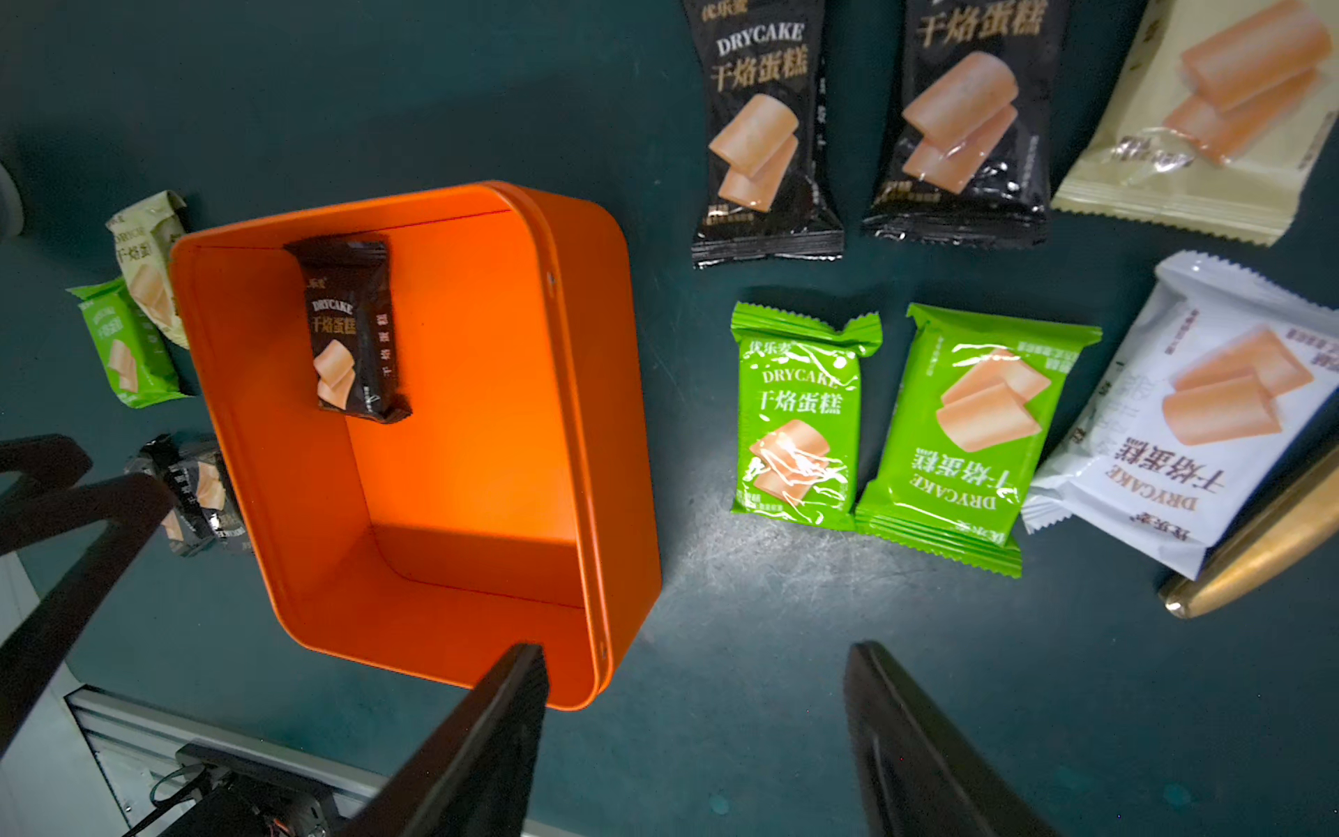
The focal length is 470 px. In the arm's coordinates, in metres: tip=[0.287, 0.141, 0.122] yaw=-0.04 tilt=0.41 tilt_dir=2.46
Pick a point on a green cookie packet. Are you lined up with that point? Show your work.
Green cookie packet: pixel (987, 367)
Going straight down, the gripper lands at: (772, 495)
Error right in the picture ≈ 0.066 m
Error up in the picture ≈ 0.051 m
Picture right, in the arm's axes = (cos(yaw), sin(yaw)) = (cos(-0.04), sin(-0.04)) = (0.999, -0.040)
Picture up, in the arm's axes = (-sin(yaw), cos(yaw)) = (0.040, 0.999)
Move = error right * picture right + error up * picture up = 0.066 * (0.999, -0.040) + 0.051 * (0.040, 0.999) = (0.068, 0.048) m
New position = tip + move = (0.287, 0.141) + (0.068, 0.048) = (0.355, 0.189) m
Distance to move = sqrt(0.068^2 + 0.048^2) = 0.083 m
Lined up (within 0.02 m)? 0.083 >= 0.02, so no
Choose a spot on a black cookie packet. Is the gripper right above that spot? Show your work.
Black cookie packet: pixel (964, 181)
Going straight down, the gripper lands at: (772, 495)
Error right in the picture ≈ 0.053 m
Error up in the picture ≈ 0.102 m
Picture right, in the arm's axes = (cos(yaw), sin(yaw)) = (cos(-0.04), sin(-0.04)) = (0.999, -0.040)
Picture up, in the arm's axes = (-sin(yaw), cos(yaw)) = (0.040, 0.999)
Move = error right * picture right + error up * picture up = 0.053 * (0.999, -0.040) + 0.102 * (0.040, 0.999) = (0.057, 0.100) m
New position = tip + move = (0.287, 0.141) + (0.057, 0.100) = (0.344, 0.241) m
Distance to move = sqrt(0.057^2 + 0.100^2) = 0.115 m
Lined up (within 0.02 m)? 0.115 >= 0.02, so no
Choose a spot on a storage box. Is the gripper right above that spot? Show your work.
Storage box: pixel (453, 533)
Going straight down, the gripper lands at: (772, 495)
Error right in the picture ≈ -0.177 m
Error up in the picture ≈ -0.049 m
Picture right, in the arm's axes = (cos(yaw), sin(yaw)) = (cos(-0.04), sin(-0.04)) = (0.999, -0.040)
Picture up, in the arm's axes = (-sin(yaw), cos(yaw)) = (0.040, 0.999)
Move = error right * picture right + error up * picture up = -0.177 * (0.999, -0.040) + (-0.049) * (0.040, 0.999) = (-0.179, -0.042) m
New position = tip + move = (0.287, 0.141) + (-0.179, -0.042) = (0.108, 0.099) m
Distance to move = sqrt((-0.179)^2 + (-0.042)^2) = 0.184 m
Lined up (within 0.02 m)? 0.184 >= 0.02, so no
